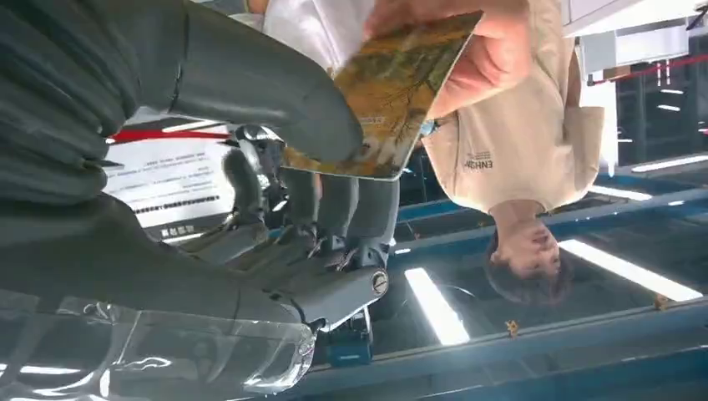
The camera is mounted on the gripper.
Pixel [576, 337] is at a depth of 221.3 centimeters.
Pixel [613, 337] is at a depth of 219.8 centimeters.
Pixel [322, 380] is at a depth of 224.8 centimeters.
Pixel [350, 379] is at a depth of 225.7 centimeters.
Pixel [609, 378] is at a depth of 190.8 centimeters.
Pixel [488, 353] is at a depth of 227.4 centimeters.
